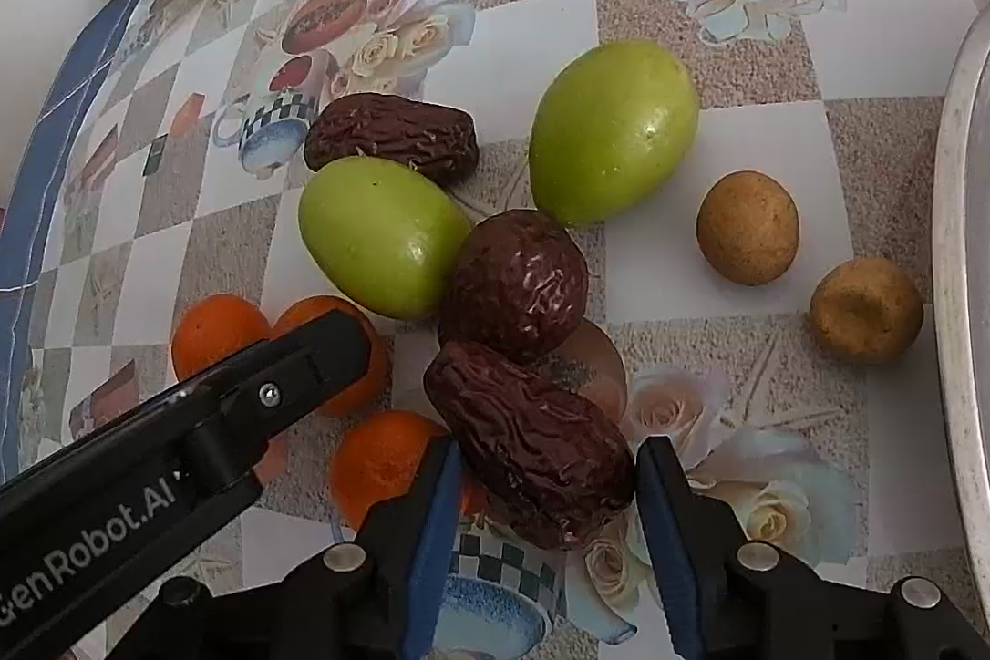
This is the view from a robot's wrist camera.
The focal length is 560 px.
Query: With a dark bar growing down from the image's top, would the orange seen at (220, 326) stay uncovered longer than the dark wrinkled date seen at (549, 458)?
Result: No.
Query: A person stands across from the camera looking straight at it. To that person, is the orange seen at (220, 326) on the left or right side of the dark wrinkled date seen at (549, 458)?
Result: Right.
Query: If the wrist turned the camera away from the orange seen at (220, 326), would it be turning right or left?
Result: Right.
